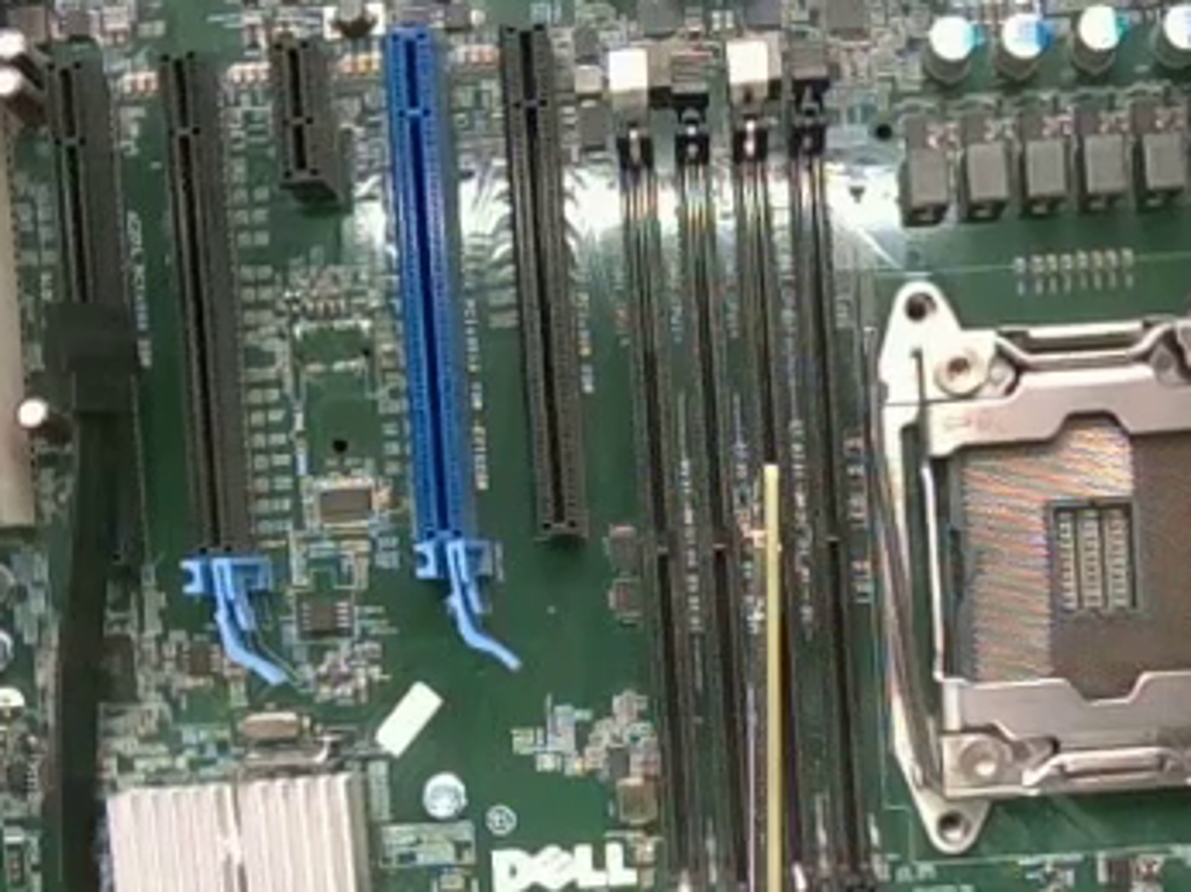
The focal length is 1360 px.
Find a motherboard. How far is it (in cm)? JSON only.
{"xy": [641, 229], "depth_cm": 24.5}
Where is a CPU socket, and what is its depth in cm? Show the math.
Pixel: (1092, 497)
Edges: (1084, 325), (1120, 789)
Size in the image = sqrt((1120 - 1084)^2 + (789 - 325)^2) = 465 px
True size: about 8.4 cm
Distance from the camera = focal length * true size / size in the image = 1360 * 8.4 / 465 = 24.6 cm
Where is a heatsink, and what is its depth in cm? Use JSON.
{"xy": [239, 876], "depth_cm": 24.6}
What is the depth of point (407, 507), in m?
0.250
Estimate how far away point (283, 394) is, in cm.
25.0
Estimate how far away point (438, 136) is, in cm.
24.1
